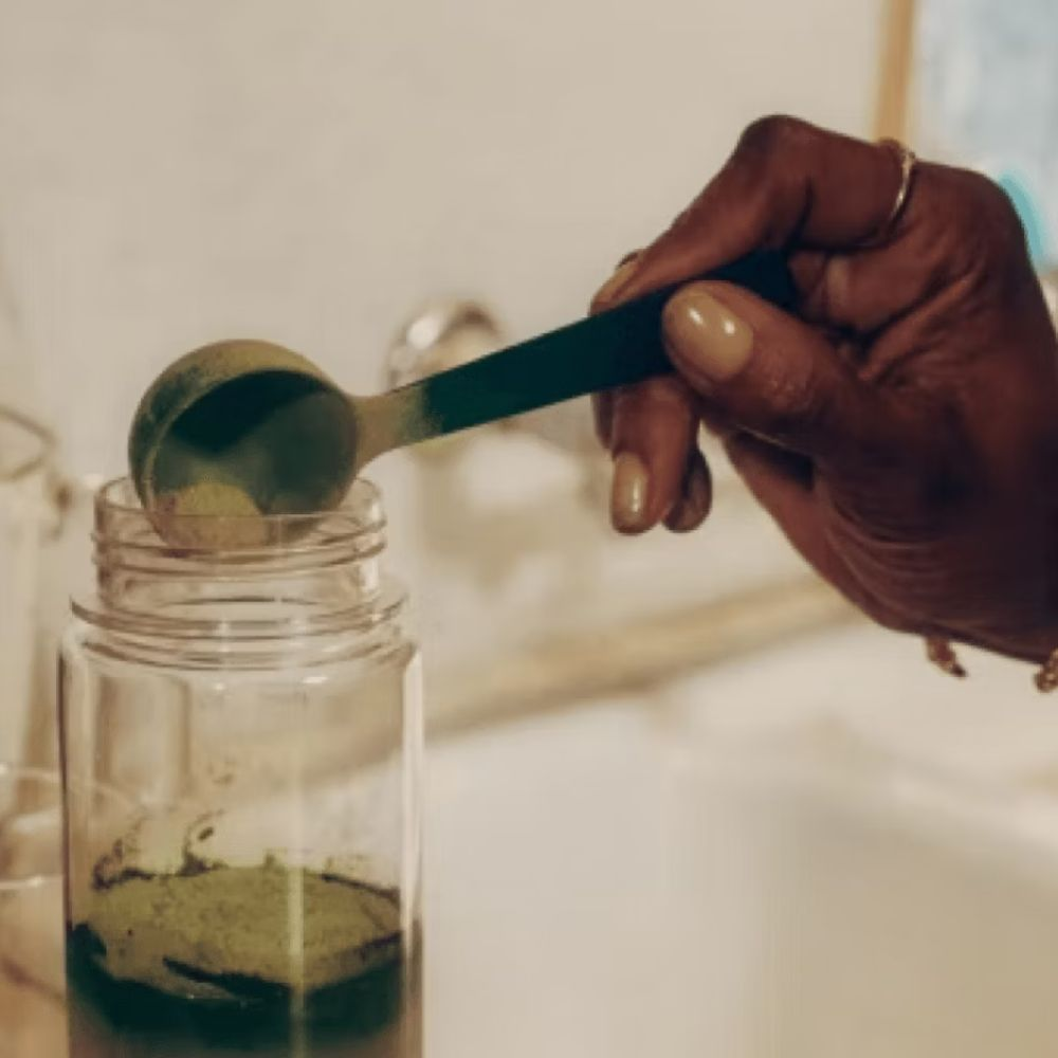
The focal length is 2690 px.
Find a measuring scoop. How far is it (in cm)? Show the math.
Position in the image: (335, 434)
Opposite edges: (134, 466), (790, 302)
Size in the image = √((790 − 134)² + (466 − 302)²) = 676 px
Actual size ≈ 11.7 cm
Depth = focal length × actual size / size in the image = 2690 × 11.7 / 676 = 46.6 cm
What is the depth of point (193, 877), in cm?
45.9
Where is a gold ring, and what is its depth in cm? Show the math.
Position in the image: (904, 187)
Opposite edges: (882, 241), (905, 145)
Size in the image = √((905 − 882)² + (241 − 145)²) = 99 px
Actual size ≈ 2.0 cm
Depth = focal length × actual size / size in the image = 2690 × 2.0 / 99 = 54.3 cm
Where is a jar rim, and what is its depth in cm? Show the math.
Position in the image: (237, 529)
Opposite edges: (95, 527), (385, 527)
Size in the image = 385 − 95 = 290 px
Actual size ≈ 4.9 cm
Depth = focal length × actual size / size in the image = 2690 × 4.9 / 290 = 45.5 cm
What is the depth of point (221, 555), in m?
0.450
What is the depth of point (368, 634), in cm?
47.6
